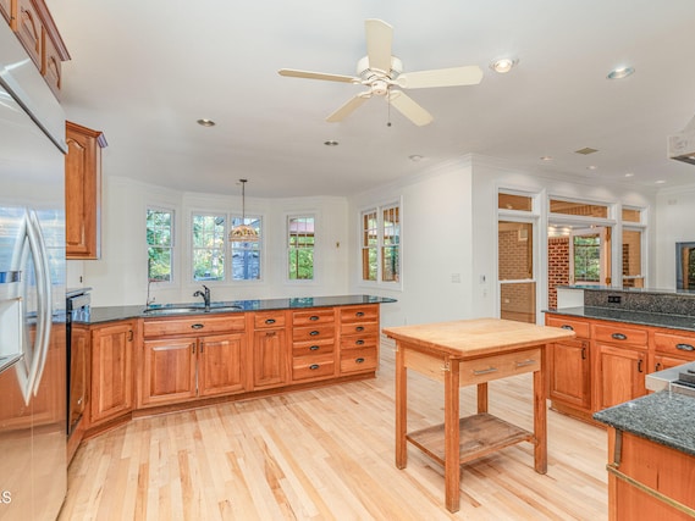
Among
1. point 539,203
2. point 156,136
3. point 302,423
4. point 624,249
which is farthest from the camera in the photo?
point 624,249

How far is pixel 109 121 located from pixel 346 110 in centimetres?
255

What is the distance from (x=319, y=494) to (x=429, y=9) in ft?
9.00

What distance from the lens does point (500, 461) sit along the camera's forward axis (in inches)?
99.0

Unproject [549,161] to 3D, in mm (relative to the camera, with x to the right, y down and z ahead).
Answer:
(2688, -1318, 4984)

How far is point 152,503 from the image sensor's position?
2170 mm

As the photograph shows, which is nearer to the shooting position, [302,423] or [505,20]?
[505,20]

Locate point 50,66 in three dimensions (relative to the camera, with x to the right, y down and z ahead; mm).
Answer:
(-1609, -1055, 2135)

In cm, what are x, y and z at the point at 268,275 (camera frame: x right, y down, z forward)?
(-163, 30, 794)

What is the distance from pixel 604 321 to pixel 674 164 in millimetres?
3740

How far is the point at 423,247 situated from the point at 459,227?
81 cm

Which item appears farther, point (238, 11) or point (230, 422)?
point (230, 422)

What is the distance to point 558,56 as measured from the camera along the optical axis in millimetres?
2432

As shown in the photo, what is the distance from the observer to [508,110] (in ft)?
10.8

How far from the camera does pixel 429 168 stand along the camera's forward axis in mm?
5304

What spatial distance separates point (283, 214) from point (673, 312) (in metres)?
6.46

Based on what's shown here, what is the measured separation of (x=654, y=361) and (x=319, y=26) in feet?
10.2

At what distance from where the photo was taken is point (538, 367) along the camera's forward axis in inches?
91.5

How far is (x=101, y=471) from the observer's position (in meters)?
2.50

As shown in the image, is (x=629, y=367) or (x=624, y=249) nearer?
(x=629, y=367)

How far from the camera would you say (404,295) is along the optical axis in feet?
19.9

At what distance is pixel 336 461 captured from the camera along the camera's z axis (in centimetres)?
256

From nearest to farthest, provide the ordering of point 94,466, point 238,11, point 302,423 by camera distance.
point 238,11 < point 94,466 < point 302,423
